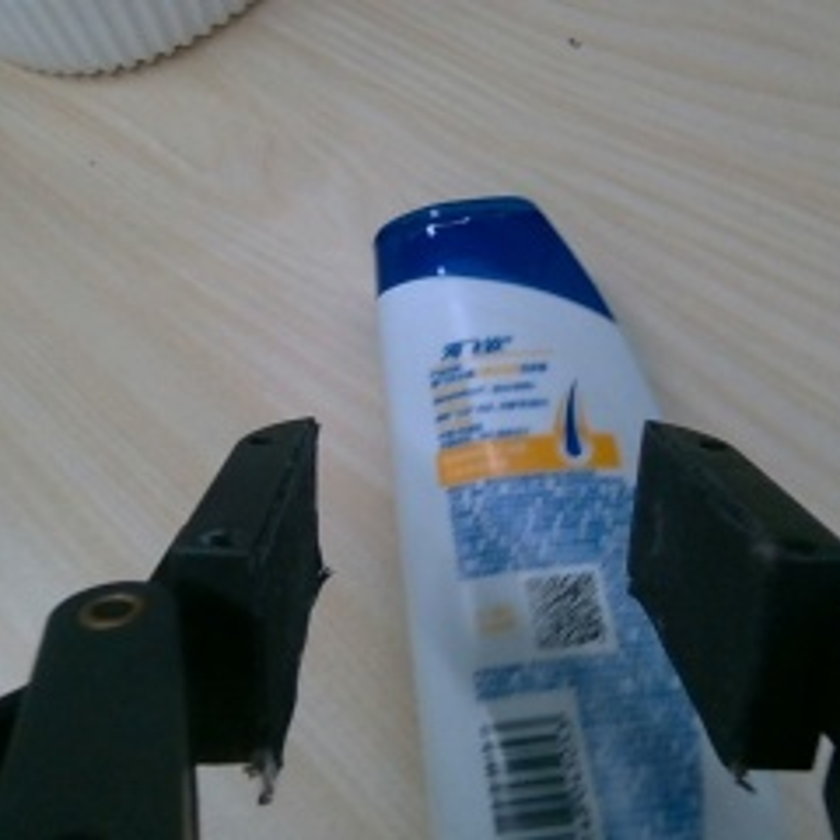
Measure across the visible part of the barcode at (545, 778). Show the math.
True size ≈ 1.4 cm
Endpoints: (492, 787), (582, 773)
Apparent size = √((582 − 492)² + (787 − 773)²) = 91 px
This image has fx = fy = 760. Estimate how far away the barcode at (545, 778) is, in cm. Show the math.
Distance from the camera = focal length × true size ÷ apparent size = 760 × 1.4 ÷ 91 = 11.7 cm
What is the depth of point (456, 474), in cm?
14.3
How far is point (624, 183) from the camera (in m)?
0.215
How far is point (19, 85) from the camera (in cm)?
26.9
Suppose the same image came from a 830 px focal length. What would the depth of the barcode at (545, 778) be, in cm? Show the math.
Distance from the camera = focal length × true size ÷ apparent size = 830 × 1.4 ÷ 91 = 12.8 cm
